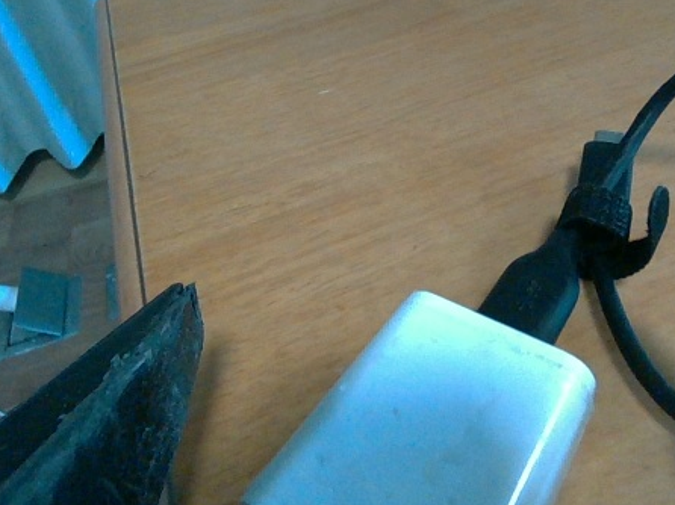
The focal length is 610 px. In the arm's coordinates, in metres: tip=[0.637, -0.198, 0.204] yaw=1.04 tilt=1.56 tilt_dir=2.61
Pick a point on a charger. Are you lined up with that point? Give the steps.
Charger: pixel (424, 431)
Going straight down, the gripper lands at: (431, 338)
Error right in the picture ≈ -0.002 m
Error up in the picture ≈ -0.018 m
Picture right, in the arm's axes = (cos(yaw), sin(yaw)) = (cos(1.04), sin(1.04)) = (0.506, 0.862)
Picture up, in the arm's axes = (-sin(yaw), cos(yaw)) = (-0.862, 0.506)
Move = error right × picture right + error up × picture up = -0.002 × (0.506, 0.862) + (-0.018) × (-0.862, 0.506) = (0.015, -0.011) m
Target = tip + move = (0.637, -0.198) + (0.015, -0.011) = (0.652, -0.209) m
Distance to move = √(0.015² + (-0.011)²) = 0.019 m
Lined up (within 0.02 m)? 0.019 < 0.02, so yes
